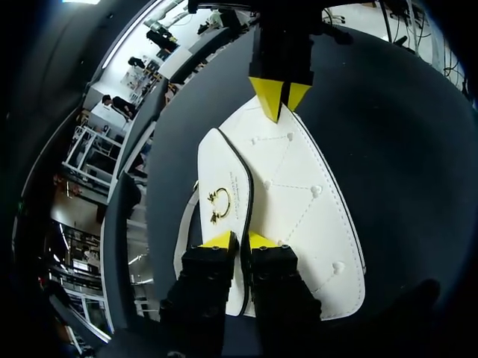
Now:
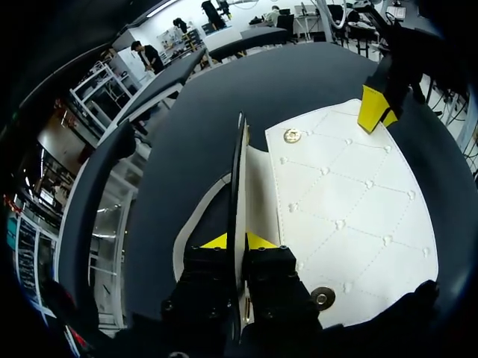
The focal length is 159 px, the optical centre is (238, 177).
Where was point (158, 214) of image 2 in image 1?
[164, 247]
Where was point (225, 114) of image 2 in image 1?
[187, 143]
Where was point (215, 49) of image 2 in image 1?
[173, 75]
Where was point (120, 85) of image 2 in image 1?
[107, 139]
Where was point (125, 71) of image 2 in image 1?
[106, 125]
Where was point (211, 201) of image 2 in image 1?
[192, 225]
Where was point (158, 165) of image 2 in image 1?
[154, 207]
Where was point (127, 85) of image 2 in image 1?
[113, 137]
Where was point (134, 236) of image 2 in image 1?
[155, 270]
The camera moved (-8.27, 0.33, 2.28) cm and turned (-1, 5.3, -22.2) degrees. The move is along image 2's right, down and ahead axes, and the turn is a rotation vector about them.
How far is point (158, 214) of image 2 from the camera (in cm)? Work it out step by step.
Match in image 1: (164, 247)
Lens distortion: too large to triangulate
Depth by eye ≈ 23.4 cm
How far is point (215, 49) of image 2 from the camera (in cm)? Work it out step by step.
Match in image 1: (173, 75)
Lens distortion: too large to triangulate
Depth by eye ≈ 103.5 cm
